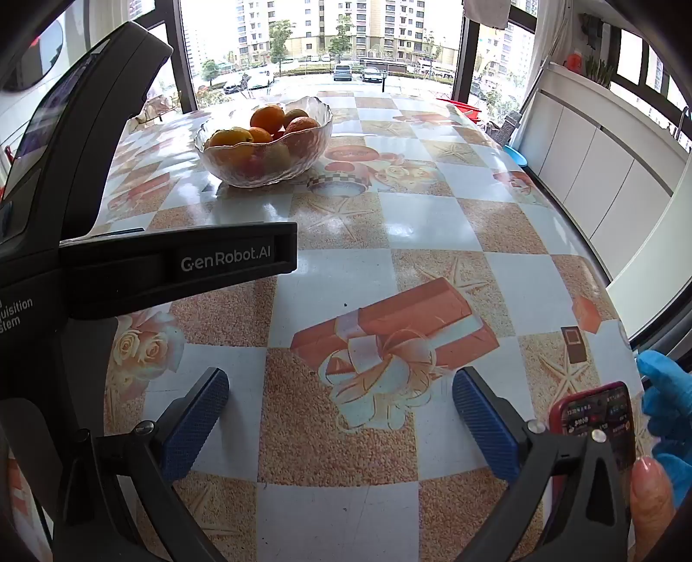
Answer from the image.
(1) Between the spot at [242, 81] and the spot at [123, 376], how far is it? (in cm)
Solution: 335.0 cm.
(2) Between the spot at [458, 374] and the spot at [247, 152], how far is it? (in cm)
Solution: 18.6 cm.
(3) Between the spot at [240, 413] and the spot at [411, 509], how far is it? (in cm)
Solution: 8.6 cm.
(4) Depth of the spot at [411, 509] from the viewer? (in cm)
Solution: 8.0 cm.
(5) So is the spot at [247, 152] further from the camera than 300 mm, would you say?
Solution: No.
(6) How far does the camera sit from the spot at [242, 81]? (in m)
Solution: 2.136 m.
